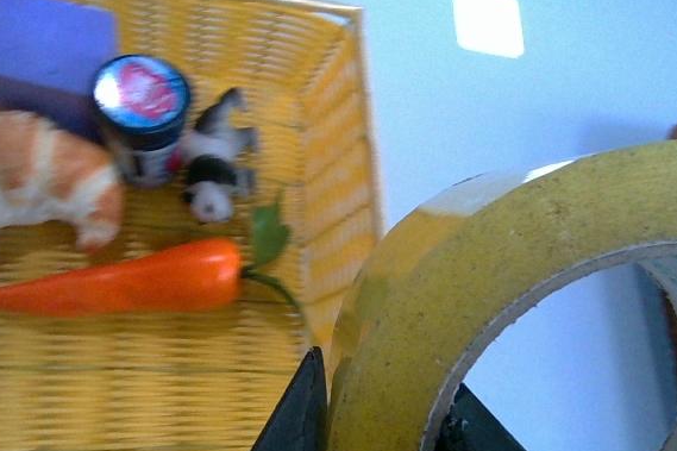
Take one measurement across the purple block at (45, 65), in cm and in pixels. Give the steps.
Actual span ≈ 6.2 cm
Opposite edges: (34, 111), (63, 0)
Span in the image = sqrt((63 - 34)^2 + (111 - 0)^2) = 115 px
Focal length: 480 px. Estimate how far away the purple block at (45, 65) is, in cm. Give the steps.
Depth = focal length * actual span / span in the image = 480 * 6.2 / 115 = 25.9 cm
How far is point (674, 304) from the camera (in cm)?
11.3
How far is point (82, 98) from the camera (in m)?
0.247
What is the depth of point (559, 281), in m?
0.073
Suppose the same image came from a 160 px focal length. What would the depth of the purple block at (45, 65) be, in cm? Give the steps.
Depth = focal length * actual span / span in the image = 160 * 6.2 / 115 = 8.6 cm
